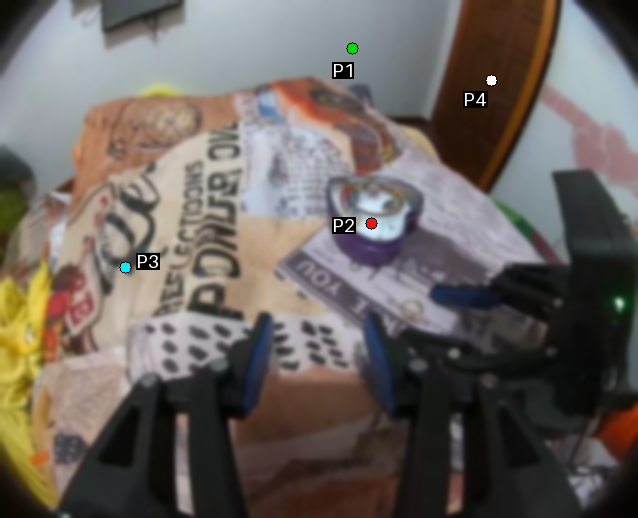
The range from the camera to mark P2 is 21.4 cm.
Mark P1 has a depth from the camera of 109.7 cm.
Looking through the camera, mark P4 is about 107.3 cm away.
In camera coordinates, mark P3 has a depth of 17.3 cm.
